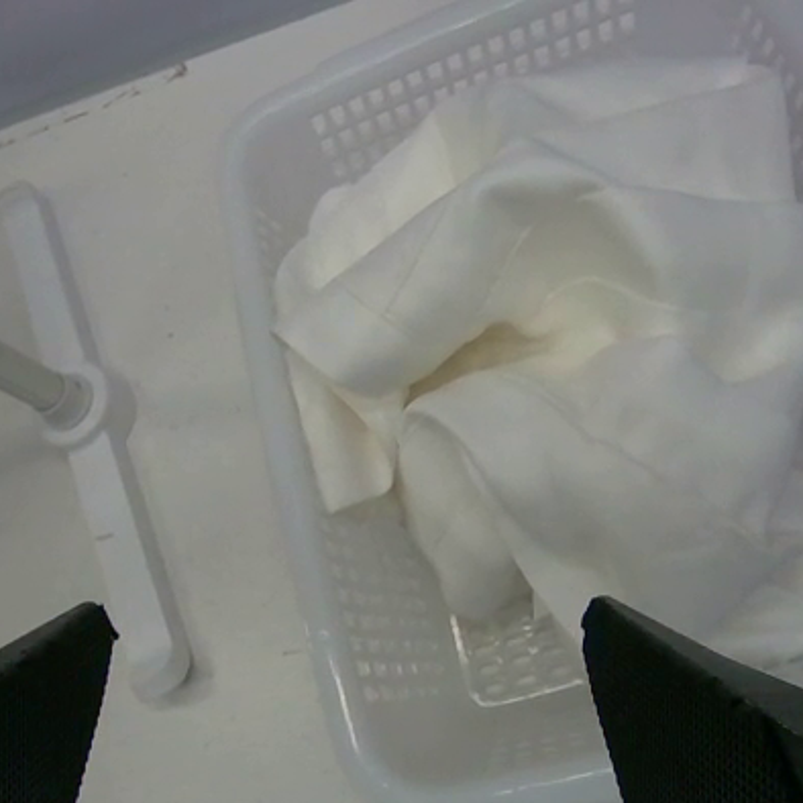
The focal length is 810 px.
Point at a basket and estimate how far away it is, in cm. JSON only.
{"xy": [441, 734], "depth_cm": 33.8}
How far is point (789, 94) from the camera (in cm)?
33.3
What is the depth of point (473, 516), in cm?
32.5
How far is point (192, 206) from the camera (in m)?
0.53
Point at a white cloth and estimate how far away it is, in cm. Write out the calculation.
Position in the image: (549, 325)
Edges: (545, 79), (560, 623)
Size in the image = √((560 − 545)² + (623 − 79)²) = 544 px
Physical size ≈ 21.9 cm
Depth = focal length × physical size ÷ size in the image = 810 × 21.9 ÷ 544 = 32.6 cm
